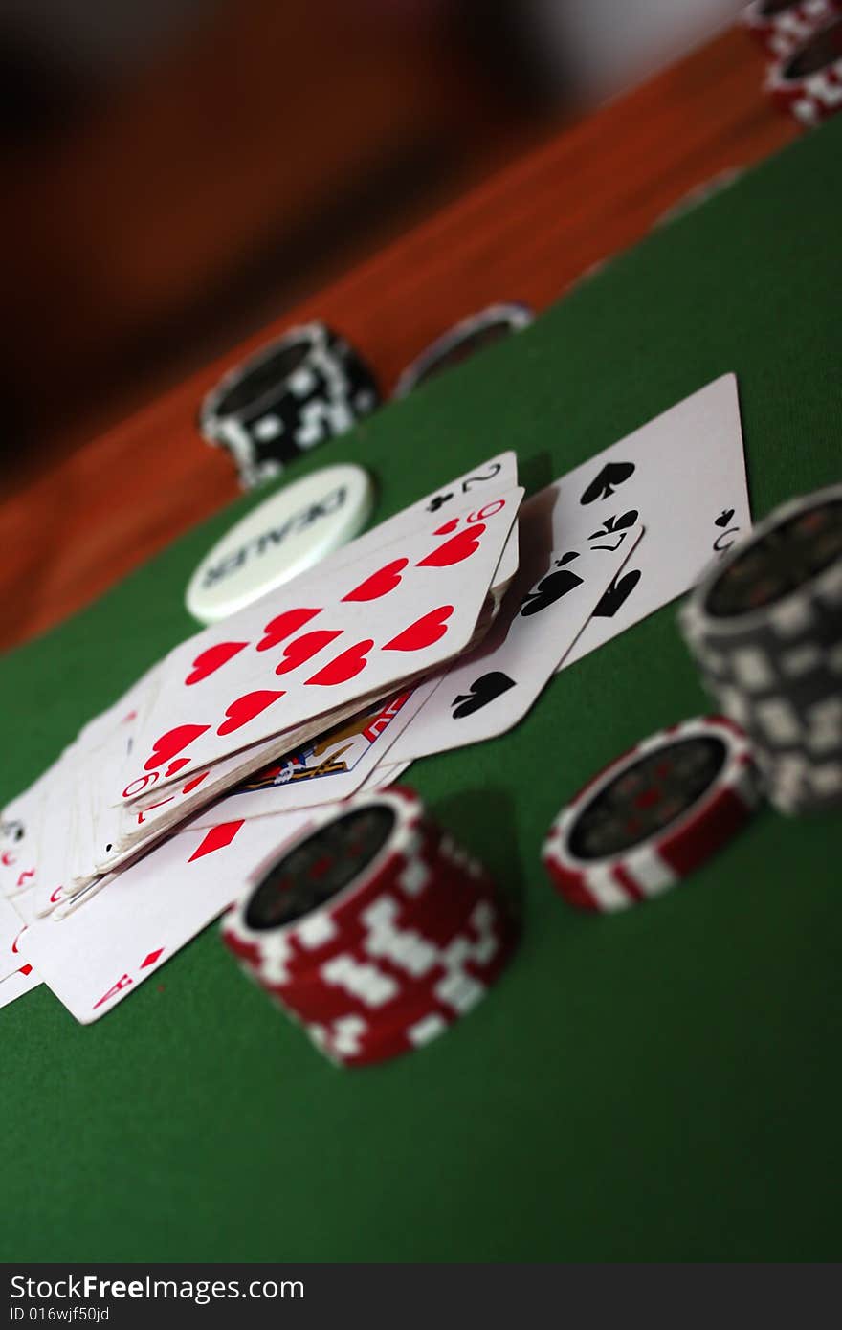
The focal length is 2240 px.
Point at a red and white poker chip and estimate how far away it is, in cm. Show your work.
Position in the image: (374, 930)
Opposite edges: (235, 954), (501, 909)
Span in the image = √((501 − 235)² + (954 − 909)²) = 270 px
True span ≈ 3.9 cm
Distance = focal length × true span ÷ span in the image = 2240 × 3.9 ÷ 270 = 32.4 cm
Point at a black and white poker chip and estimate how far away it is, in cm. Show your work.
Position in the image: (287, 401)
Opposite edges: (215, 444), (360, 357)
Span in the image = √((360 − 215)² + (444 − 357)²) = 169 px
True span ≈ 4.3 cm
Distance = focal length × true span ÷ span in the image = 2240 × 4.3 ÷ 169 = 57.0 cm
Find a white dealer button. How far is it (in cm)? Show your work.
Position in the image: (281, 541)
Opposite edges: (188, 608), (368, 476)
Span in the image = √((368 − 188)² + (608 − 476)²) = 223 px
True span ≈ 4.9 cm
Distance = focal length × true span ÷ span in the image = 2240 × 4.9 ÷ 223 = 49.2 cm
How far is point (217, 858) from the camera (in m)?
0.393
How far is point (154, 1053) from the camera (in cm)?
36.6
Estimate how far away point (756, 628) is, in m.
0.306
